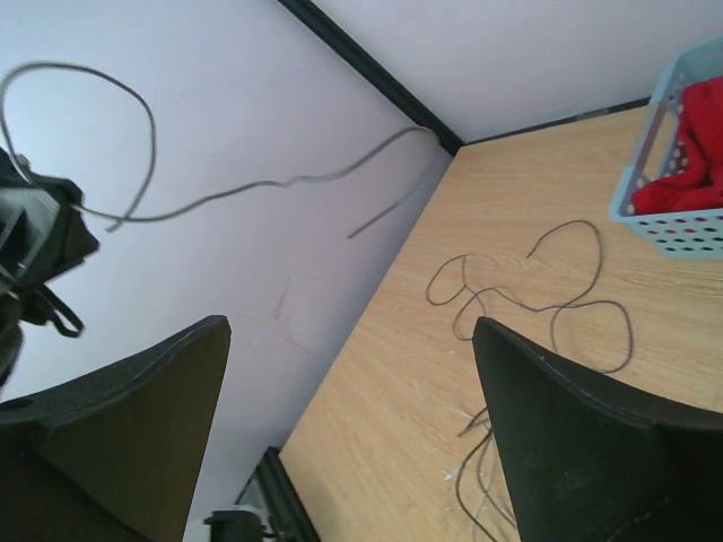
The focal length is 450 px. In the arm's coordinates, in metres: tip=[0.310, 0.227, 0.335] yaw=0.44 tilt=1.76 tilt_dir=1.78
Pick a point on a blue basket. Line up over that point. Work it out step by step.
Blue basket: pixel (691, 236)
Spot straight below the gripper: below the image
Offset right in the image ≈ 0.118 m
Offset up in the image ≈ 0.213 m
Image right, in the arm's axes = (cos(yaw), sin(yaw)) = (cos(0.44), sin(0.44)) = (0.905, 0.426)
Image up, in the arm's axes = (-sin(yaw), cos(yaw)) = (-0.426, 0.905)
Move = offset right × image right + offset up × image up = 0.118 × (0.905, 0.426) + 0.213 × (-0.426, 0.905) = (0.016, 0.243) m
New position = tip + move = (0.310, 0.227) + (0.016, 0.243) = (0.326, 0.470) m
Length of the move = √(0.016² + 0.243²) = 0.244 m
Lined up before the move (within 0.02 m)? 0.244 ≥ 0.02, so no
